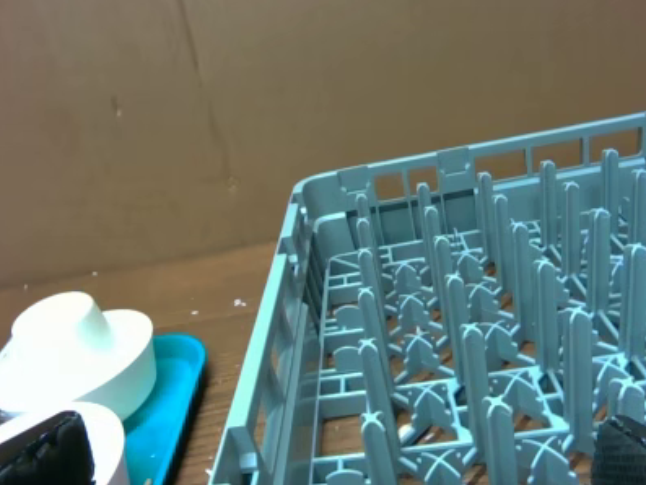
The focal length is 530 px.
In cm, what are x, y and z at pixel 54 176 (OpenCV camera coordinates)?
(-31.5, -7.7, 62.9)

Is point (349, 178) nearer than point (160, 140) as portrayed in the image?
Yes

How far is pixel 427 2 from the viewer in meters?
0.52

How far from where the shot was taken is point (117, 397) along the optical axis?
0.37 m

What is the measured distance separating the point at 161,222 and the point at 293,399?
0.41 meters

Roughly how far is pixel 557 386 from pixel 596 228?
0.11 meters

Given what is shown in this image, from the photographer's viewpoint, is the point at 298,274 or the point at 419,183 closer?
the point at 298,274

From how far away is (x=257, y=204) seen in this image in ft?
2.07

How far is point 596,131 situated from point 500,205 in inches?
5.38

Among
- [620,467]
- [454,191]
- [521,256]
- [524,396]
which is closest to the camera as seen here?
[620,467]

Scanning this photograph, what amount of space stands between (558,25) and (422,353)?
1.244 feet

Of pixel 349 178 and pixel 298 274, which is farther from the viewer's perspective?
pixel 349 178

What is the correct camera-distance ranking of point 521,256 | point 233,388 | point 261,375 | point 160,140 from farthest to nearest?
point 160,140
point 233,388
point 521,256
point 261,375

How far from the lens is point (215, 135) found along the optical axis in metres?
0.60

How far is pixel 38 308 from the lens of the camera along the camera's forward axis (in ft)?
1.31

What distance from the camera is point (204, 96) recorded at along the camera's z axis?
0.58 m

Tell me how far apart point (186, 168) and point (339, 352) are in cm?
32.6

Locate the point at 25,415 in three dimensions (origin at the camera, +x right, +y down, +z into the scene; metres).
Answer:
(-0.195, 0.114, 0.349)

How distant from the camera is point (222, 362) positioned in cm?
44.1

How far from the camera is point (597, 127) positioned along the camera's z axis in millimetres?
459

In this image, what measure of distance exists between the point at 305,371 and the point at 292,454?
0.239ft

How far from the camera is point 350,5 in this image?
1.735 ft

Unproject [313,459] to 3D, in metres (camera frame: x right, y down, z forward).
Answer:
(-0.005, 0.121, 0.291)
